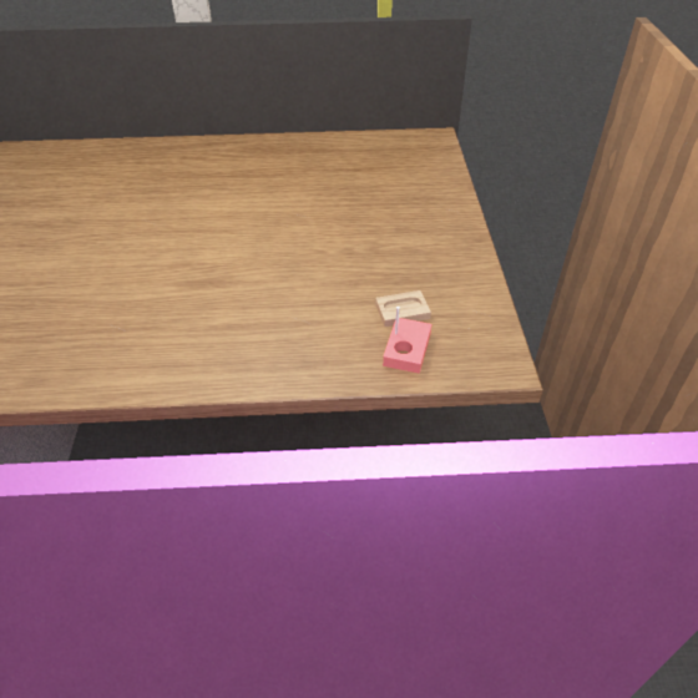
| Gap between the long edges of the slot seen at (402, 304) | 1 inch |
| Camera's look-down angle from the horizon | 46 deg |
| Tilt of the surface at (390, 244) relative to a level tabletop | 0 deg |
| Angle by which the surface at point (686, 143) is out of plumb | 0 deg |
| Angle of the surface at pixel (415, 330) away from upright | 90 deg |
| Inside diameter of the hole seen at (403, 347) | 1 inch |
